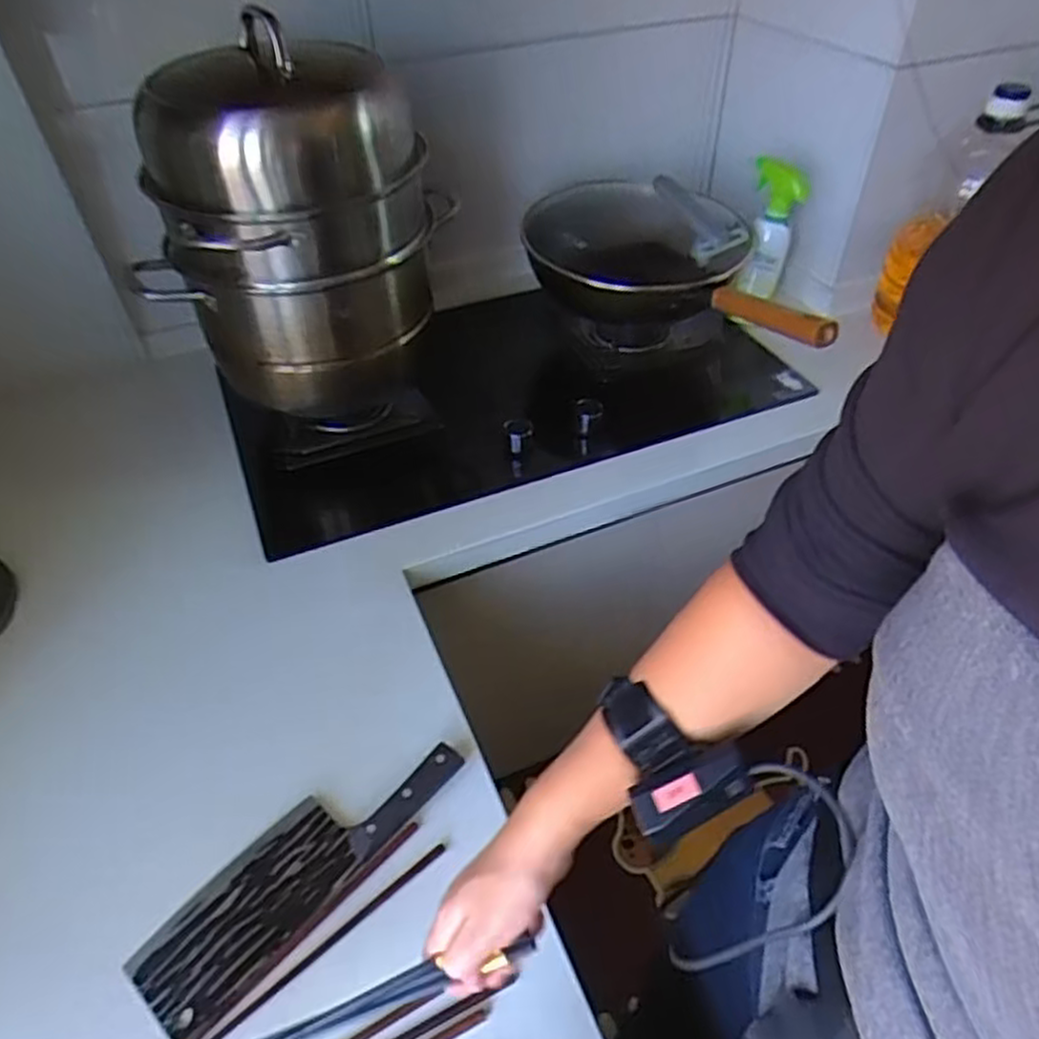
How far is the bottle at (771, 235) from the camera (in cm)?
109.9
